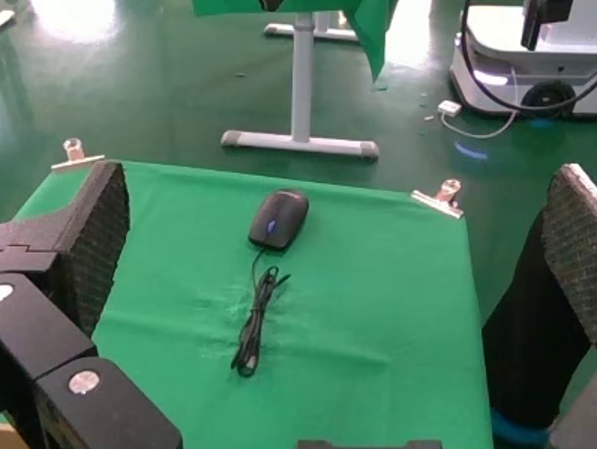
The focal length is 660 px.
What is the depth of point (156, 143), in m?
2.342
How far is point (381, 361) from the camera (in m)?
0.688
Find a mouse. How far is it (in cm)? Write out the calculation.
Pixel: (279, 218)
Edge pixels: (258, 208), (301, 230)
Size in the image = sqrt((301 - 258)^2 + (230 - 208)^2) = 48 px
Real size ≈ 6.3 cm
Distance from the camera = focal length * real size / size in the image = 660 * 6.3 / 48 = 86.6 cm
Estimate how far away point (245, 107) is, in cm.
255.7
